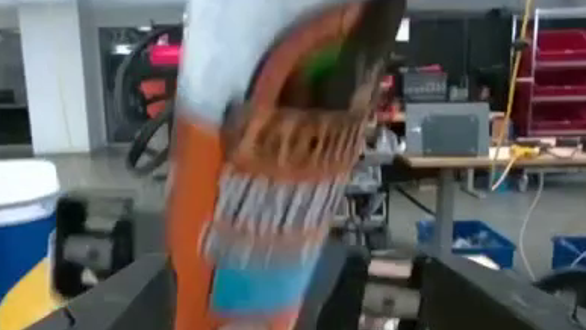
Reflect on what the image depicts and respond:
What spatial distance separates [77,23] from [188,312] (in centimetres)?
568.4

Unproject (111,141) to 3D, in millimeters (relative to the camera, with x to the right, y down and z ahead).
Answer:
(-2027, -259, 5339)

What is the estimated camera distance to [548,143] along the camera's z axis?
2.56 m

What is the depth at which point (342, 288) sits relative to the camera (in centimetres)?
22.2

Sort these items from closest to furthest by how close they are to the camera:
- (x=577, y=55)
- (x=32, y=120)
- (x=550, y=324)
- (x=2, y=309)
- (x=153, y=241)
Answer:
(x=550, y=324) < (x=153, y=241) < (x=2, y=309) < (x=577, y=55) < (x=32, y=120)

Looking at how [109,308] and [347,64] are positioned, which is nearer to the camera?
[109,308]

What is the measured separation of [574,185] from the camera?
448.5cm

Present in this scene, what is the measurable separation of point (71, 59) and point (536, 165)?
4.64 m

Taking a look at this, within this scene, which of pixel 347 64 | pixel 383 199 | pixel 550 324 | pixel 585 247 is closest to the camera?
pixel 550 324

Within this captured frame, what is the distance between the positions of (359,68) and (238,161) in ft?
0.11

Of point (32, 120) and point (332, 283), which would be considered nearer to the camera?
point (332, 283)

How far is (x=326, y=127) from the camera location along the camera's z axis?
0.377ft

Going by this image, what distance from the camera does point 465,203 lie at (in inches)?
155.68

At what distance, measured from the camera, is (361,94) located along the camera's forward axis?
115 millimetres

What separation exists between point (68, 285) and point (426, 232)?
9.882 ft

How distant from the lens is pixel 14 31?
4977mm

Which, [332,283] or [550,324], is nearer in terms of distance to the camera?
[550,324]

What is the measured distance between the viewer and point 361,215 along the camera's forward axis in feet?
7.78

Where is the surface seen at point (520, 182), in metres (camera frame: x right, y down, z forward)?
(1.936, 0.155, 4.381)

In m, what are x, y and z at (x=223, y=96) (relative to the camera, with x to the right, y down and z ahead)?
(-0.016, -0.015, 0.111)

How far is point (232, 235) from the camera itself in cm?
12.1

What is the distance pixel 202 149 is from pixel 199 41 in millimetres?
25

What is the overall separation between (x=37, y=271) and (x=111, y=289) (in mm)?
479
